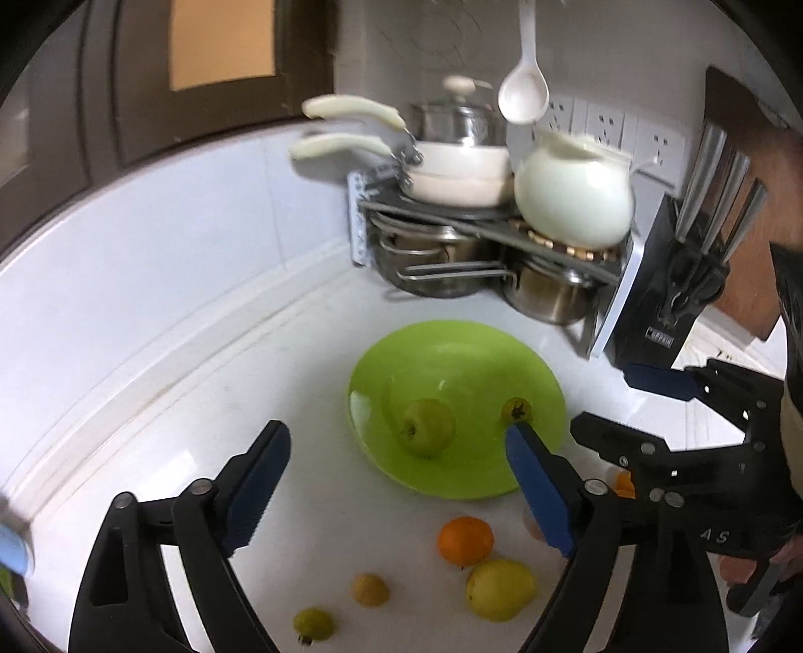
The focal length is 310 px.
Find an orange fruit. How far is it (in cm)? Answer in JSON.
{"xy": [466, 538], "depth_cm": 17.7}
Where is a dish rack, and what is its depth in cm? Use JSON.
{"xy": [372, 189], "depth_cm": 42.9}
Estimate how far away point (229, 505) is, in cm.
6.3
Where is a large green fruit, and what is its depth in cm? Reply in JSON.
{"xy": [427, 429], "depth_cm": 23.5}
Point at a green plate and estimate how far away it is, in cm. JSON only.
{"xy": [470, 365], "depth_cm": 34.2}
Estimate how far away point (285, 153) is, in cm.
33.0
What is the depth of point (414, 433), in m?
0.240
